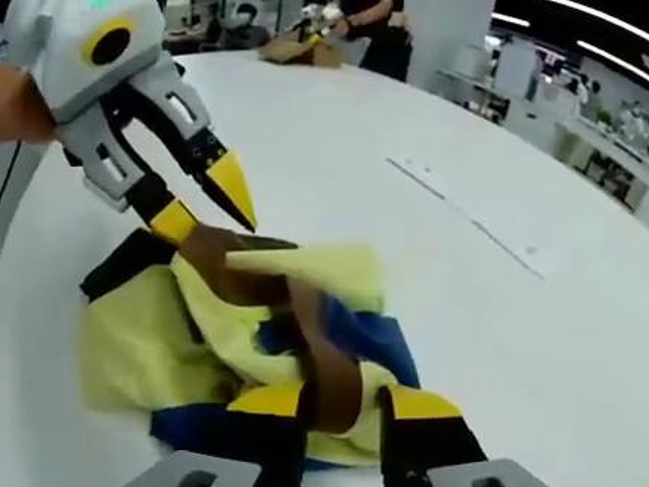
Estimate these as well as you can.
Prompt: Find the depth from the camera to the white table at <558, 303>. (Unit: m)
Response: Somewhere near 0.268 m.

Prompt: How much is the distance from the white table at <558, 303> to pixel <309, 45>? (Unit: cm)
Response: It comes to 128.1 cm.

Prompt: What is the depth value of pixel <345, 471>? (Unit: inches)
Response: Depth: 5.8 in.

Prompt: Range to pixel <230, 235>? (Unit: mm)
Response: Around 165 mm.

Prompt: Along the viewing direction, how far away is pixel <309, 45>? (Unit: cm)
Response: Depth: 112.2 cm.

